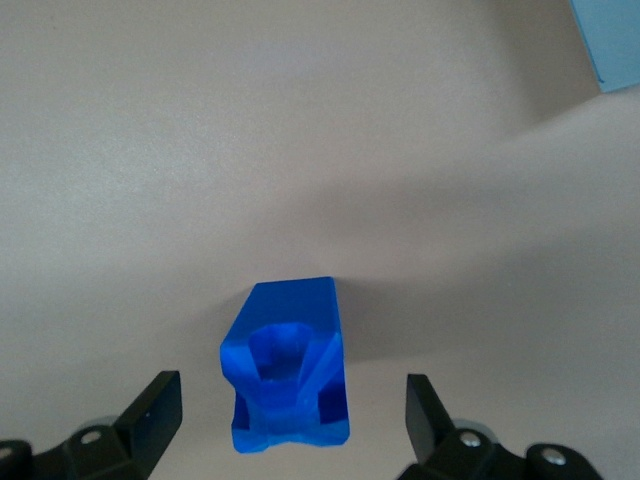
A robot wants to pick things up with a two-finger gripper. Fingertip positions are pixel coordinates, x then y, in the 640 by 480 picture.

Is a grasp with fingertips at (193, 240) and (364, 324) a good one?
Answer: No

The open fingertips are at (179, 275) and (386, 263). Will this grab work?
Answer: No

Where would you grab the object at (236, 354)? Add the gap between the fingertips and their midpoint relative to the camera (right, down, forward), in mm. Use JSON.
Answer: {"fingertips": [[214, 371], [369, 350]], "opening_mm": 65, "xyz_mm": [-14, 50, 160]}

